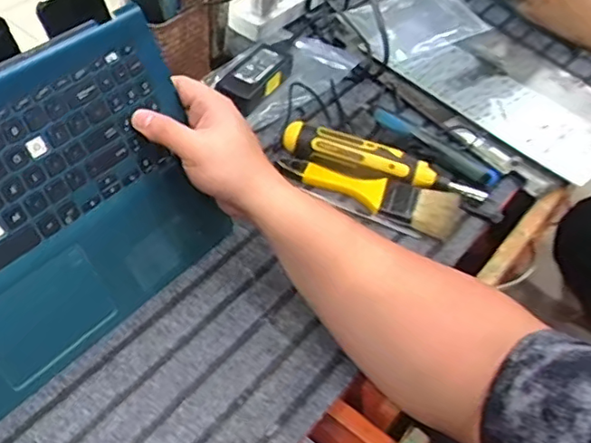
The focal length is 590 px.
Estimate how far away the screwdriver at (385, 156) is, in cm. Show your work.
Edge pixels: (282, 137), (485, 192)
Actual size across the view ~ 22.2 cm
Apparent size = sqrt((485 - 282)**2 + (192 - 137)**2) = 210 px
Depth = focal length * actual size / apparent size = 590 * 22.2 / 210 = 62.4 cm
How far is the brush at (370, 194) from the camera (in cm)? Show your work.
Edge pixels: (279, 168), (464, 212)
Actual size across the view ~ 19.9 cm
Apparent size = sqrt((464 - 279)**2 + (212 - 168)**2) = 190 px
Depth = focal length * actual size / apparent size = 590 * 19.9 / 190 = 61.8 cm
